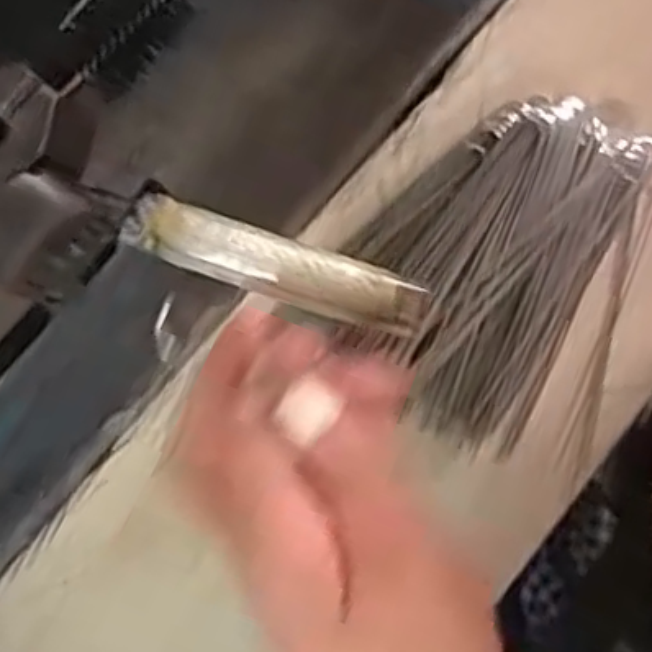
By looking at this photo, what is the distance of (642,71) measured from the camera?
16.63 inches

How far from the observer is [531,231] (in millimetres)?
404

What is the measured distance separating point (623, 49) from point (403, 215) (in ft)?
0.42

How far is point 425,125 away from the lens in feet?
1.41

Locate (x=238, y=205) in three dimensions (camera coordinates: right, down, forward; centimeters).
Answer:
(-3.4, -4.9, 39.5)

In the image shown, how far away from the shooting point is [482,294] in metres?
0.40

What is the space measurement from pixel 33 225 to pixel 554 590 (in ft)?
0.97

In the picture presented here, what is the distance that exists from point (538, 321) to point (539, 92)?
0.10 meters

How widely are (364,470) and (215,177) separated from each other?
17.3 cm

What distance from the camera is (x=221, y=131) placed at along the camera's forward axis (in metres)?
0.40

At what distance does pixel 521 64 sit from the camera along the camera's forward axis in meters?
0.42

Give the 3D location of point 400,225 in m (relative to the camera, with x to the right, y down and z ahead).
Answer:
(0.032, -0.044, 0.419)

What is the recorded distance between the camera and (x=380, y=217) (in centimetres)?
42.6

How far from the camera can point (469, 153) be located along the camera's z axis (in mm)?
416

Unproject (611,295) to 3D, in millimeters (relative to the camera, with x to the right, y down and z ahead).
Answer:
(126, -13, 420)

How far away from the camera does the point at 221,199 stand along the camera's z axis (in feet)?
1.30
